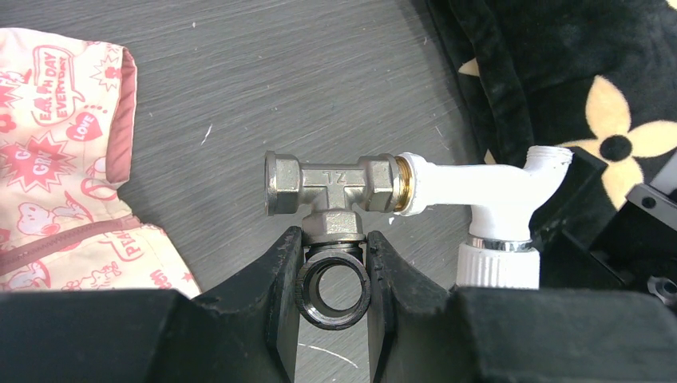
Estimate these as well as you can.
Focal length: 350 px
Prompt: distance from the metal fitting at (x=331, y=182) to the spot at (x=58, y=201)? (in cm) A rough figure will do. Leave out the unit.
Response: 26

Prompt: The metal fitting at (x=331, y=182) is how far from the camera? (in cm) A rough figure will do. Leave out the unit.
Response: 13

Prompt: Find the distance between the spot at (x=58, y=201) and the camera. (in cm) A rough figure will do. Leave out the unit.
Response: 27

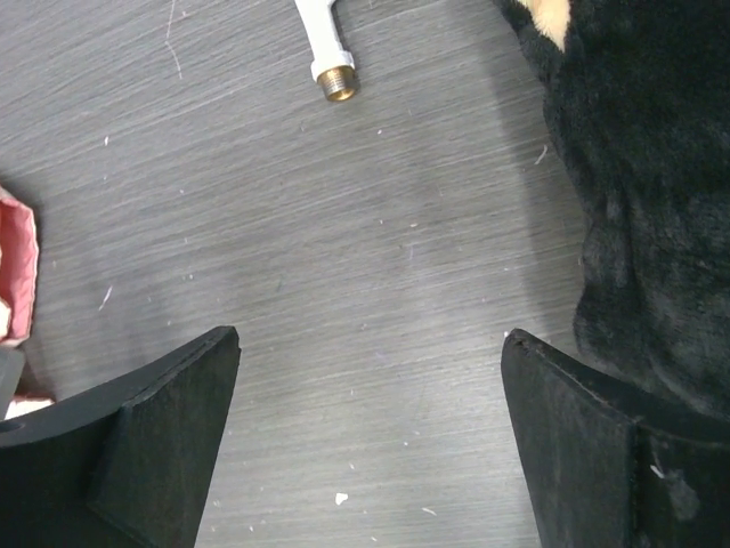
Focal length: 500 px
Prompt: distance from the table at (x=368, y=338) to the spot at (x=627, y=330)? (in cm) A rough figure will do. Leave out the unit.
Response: 17

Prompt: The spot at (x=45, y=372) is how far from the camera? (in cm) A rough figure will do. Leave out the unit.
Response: 42

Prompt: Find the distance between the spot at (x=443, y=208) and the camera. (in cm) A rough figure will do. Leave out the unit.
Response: 31

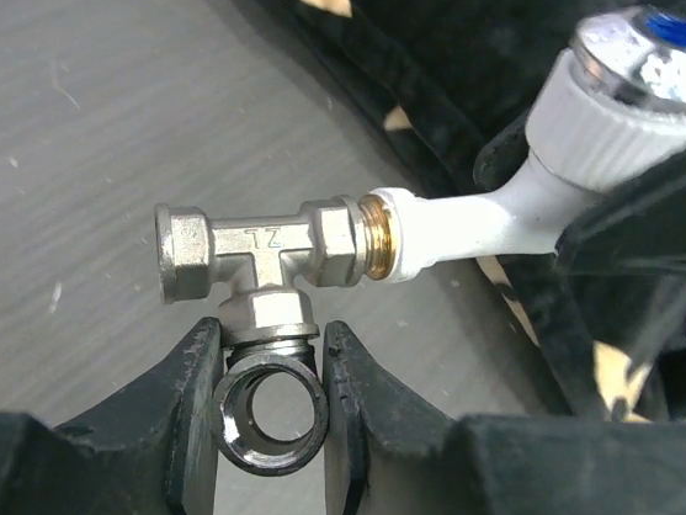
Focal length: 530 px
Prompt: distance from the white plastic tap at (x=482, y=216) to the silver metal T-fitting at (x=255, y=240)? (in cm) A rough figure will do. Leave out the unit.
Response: 7

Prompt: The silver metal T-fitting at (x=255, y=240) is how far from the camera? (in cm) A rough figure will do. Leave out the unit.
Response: 13

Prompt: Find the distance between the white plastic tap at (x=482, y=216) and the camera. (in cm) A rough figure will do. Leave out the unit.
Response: 16

